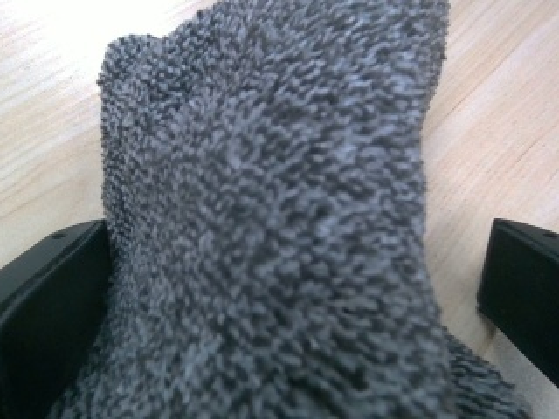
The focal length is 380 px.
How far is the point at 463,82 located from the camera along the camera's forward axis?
13.7cm

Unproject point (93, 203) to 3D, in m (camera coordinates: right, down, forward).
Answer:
(-0.056, -0.002, 0.110)

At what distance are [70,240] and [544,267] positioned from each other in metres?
0.094

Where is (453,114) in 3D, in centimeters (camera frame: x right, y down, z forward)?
(5.8, -3.2, 13.1)

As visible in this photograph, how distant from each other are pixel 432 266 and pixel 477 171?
3.6 centimetres

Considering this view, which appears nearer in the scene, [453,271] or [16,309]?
[16,309]

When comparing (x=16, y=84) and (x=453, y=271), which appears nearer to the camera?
(x=453, y=271)

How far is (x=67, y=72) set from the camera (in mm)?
132

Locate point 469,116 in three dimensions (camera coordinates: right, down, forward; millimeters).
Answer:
(63, -31, 131)

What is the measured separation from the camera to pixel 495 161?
12.3cm

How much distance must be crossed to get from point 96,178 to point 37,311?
0.060 metres

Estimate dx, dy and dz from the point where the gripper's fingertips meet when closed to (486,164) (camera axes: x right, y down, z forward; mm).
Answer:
(61, -22, 8)

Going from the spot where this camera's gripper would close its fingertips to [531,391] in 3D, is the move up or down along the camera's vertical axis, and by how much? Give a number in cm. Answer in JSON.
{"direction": "down", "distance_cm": 3.1}

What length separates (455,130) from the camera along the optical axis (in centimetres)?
12.8

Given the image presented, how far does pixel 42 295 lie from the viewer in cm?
6.4

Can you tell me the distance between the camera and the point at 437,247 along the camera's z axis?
4.31 inches

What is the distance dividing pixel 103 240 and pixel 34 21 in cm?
11.3

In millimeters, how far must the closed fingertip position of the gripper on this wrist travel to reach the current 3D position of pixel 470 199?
55

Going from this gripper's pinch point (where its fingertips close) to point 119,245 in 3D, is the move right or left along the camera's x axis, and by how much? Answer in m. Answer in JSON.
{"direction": "left", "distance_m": 0.040}

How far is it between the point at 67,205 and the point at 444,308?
4.31 inches

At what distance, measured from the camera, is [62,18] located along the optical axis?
0.471 feet

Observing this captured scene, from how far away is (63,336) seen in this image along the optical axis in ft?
0.227

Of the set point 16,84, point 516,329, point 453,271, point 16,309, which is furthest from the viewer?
point 16,84

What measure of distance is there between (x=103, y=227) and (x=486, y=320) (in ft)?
0.303

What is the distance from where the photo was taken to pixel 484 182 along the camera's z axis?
0.119m

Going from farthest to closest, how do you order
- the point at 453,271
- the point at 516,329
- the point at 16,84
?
the point at 16,84 > the point at 453,271 > the point at 516,329
